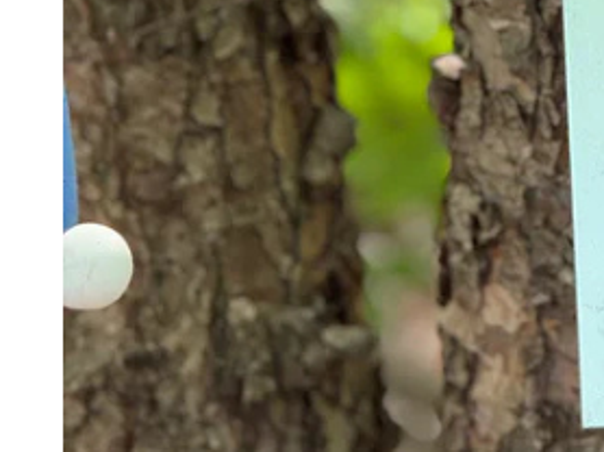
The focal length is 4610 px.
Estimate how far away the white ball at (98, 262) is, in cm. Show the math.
Edge pixels: (95, 223), (95, 311)
True span ≈ 3.4 cm
Span in pixels = 311 − 223 = 88 px
Depth = focal length × true span / span in pixels = 4610 × 3.4 / 88 = 178.1 cm
